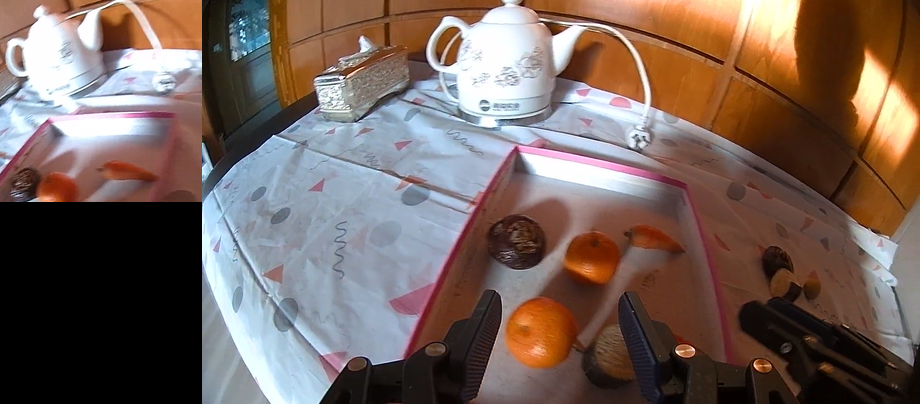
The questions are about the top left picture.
the spot at 20,77 depth estimate	681 millimetres.
3D dist the spot at 125,55 to the spot at 45,150	283 millimetres.
deeper of the spot at 18,72 and the spot at 125,128	The spot at 18,72.
sensor-to-spot at 45,150 distance	317 millimetres.
range to the spot at 42,61	425 millimetres.
the spot at 20,77 / the spot at 18,72 distance	180 millimetres.
Euclidean distance the spot at 125,128 to the spot at 42,61	229 millimetres.
more distant: the spot at 125,55 or the spot at 72,160	The spot at 125,55.
